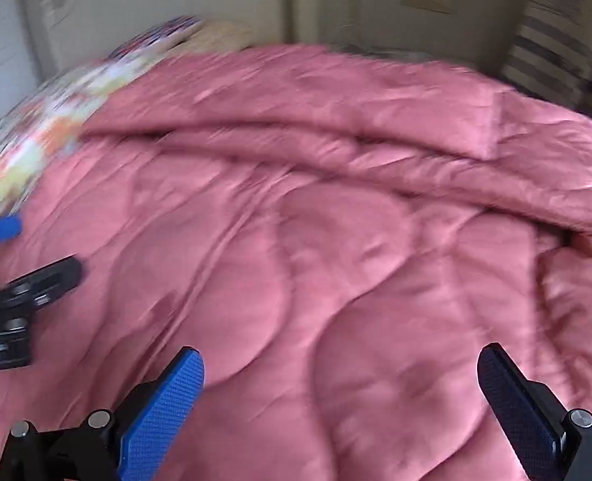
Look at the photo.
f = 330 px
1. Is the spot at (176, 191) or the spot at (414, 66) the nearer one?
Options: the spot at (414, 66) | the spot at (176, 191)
the spot at (176, 191)
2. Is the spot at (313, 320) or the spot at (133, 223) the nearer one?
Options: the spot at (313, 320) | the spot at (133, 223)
the spot at (313, 320)
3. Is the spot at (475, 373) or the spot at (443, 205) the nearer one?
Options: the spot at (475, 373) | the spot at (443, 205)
the spot at (475, 373)
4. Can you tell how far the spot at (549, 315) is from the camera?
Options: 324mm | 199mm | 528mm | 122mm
122mm
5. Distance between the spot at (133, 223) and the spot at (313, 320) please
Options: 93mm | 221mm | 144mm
144mm
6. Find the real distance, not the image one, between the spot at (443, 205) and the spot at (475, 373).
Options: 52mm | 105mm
105mm
